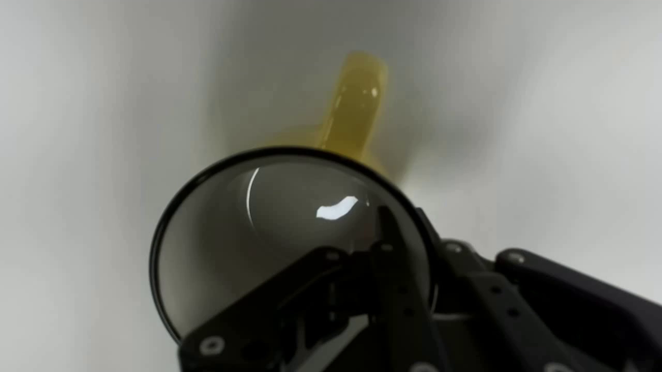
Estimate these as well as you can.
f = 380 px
Need depth of the handle seen at column 357, row 101 from the camera.
1. 8.6cm
2. 17.3cm
-> 2. 17.3cm
Given 10cm, is the surface at column 332, row 209 nearer the camera than that?
1. Yes
2. No
-> 2. No
How far is the handle seen at column 357, row 101 from the surface at column 475, row 66?
1. 10.7cm
2. 5.4cm
-> 2. 5.4cm
Distance of the surface at column 475, row 66 from the lens?
1. 36.0cm
2. 16.7cm
-> 2. 16.7cm
From where this photo was taken, how far away is the surface at column 537, row 154?
1. 56.8cm
2. 17.8cm
3. 31.8cm
4. 101.5cm
-> 2. 17.8cm
